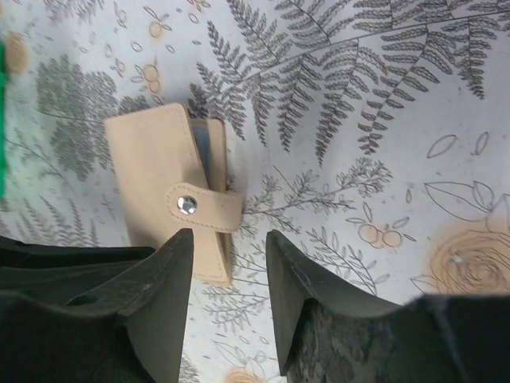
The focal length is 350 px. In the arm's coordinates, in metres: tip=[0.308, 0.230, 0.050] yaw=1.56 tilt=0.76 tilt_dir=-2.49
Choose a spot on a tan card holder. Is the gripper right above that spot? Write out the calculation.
Tan card holder: at (172, 199)
Spot straight below the gripper: (272, 207)
Gap right in the picture: about -0.044 m
Gap up in the picture: about 0.007 m
Picture right, in the arm's axes = (cos(yaw), sin(yaw)) = (cos(1.56), sin(1.56)) = (0.011, 1.000)
Picture up, in the arm's axes = (-sin(yaw), cos(yaw)) = (-1.000, 0.011)
Move = gap right * picture right + gap up * picture up = -0.044 * (0.011, 1.000) + 0.007 * (-1.000, 0.011) = (-0.007, -0.044) m
New position = tip + move = (0.308, 0.230) + (-0.007, -0.044) = (0.301, 0.186) m
Length of the move = sqrt((-0.007)^2 + (-0.044)^2) = 0.045 m
Lined up (within 0.02 m)? 0.045 >= 0.02, so no
